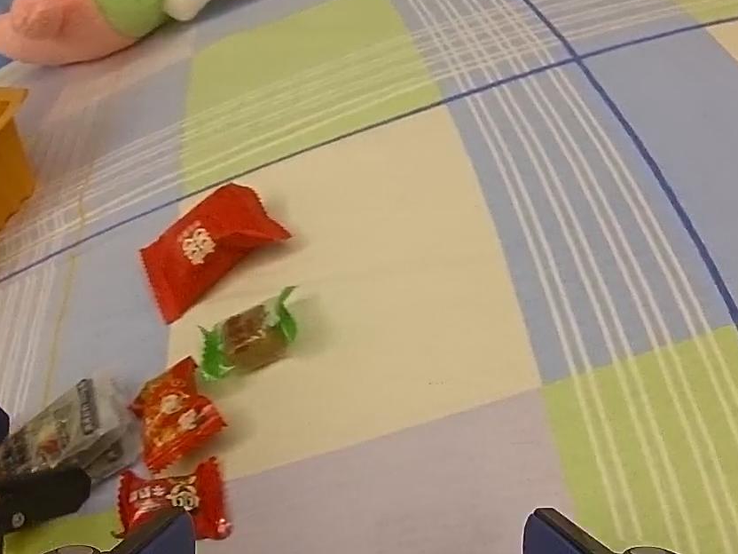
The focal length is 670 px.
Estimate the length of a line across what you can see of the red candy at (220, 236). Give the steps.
True size ≈ 6.4 cm
Edge pixels: (150, 287), (262, 206)
Size in pixels = √((262 − 150)² + (287 − 206)²) = 138 px
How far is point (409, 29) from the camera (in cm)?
36.2
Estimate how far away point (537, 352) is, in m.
0.218
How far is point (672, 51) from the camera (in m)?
0.280
